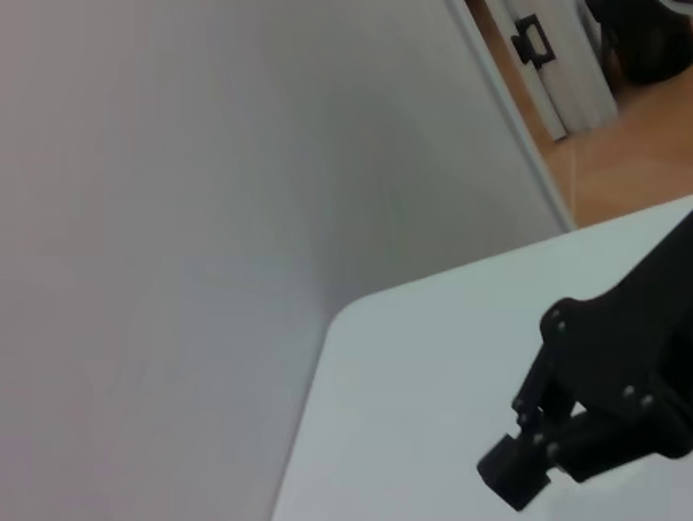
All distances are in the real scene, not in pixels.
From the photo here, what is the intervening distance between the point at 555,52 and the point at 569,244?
54.99 inches

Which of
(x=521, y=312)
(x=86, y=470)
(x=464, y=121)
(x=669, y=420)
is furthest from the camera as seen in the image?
(x=464, y=121)

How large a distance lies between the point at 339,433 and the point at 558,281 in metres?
0.164

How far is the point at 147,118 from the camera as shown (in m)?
0.582

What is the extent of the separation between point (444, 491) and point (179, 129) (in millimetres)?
268

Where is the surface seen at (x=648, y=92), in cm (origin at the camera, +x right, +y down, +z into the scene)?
(61.1, -34.0, 195.7)

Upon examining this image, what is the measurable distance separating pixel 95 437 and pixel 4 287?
0.083 m

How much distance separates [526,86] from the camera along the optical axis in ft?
6.622

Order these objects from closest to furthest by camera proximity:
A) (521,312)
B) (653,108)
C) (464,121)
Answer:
(521,312) < (464,121) < (653,108)

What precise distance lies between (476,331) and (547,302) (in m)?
0.048

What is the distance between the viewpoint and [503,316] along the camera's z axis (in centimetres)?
60.7

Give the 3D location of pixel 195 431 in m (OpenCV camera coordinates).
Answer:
(-0.081, 0.093, 0.543)

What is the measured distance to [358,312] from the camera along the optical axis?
696 millimetres

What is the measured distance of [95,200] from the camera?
0.522m

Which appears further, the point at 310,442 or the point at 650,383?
the point at 310,442

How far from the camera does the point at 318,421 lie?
2.047ft

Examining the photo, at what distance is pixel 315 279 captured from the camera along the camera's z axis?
71.2 cm

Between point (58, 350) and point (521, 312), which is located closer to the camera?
point (58, 350)

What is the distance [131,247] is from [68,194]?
48 mm

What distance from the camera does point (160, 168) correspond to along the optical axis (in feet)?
1.903

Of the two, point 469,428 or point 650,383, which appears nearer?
point 650,383

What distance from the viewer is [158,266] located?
0.553m

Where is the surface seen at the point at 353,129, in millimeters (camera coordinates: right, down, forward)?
(6, -114, 850)
